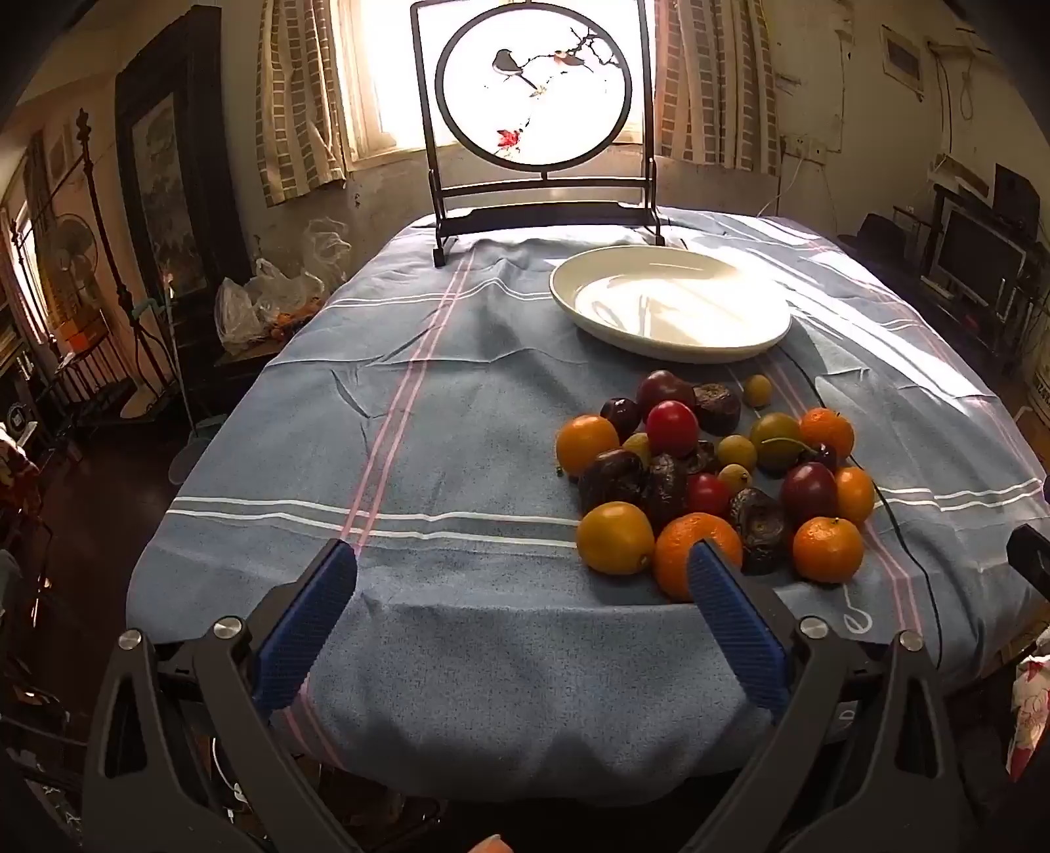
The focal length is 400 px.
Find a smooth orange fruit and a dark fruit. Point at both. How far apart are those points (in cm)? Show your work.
Smooth orange fruit: pixel (585, 436), depth ≈ 23.1 cm
Dark fruit: pixel (621, 413), depth ≈ 25.6 cm
Difference across the image ≈ 3.2 cm
Depth difference = 25.6 - 23.1 = 2.5 cm
Total distance = √(difference across the image² + depth difference²) = √(3.2² + 2.5²) = 4.1 cm
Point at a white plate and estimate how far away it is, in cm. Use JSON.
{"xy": [650, 300], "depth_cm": 40.7}
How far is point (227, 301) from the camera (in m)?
0.95
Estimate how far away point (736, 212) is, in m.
1.09
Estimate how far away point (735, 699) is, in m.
0.12
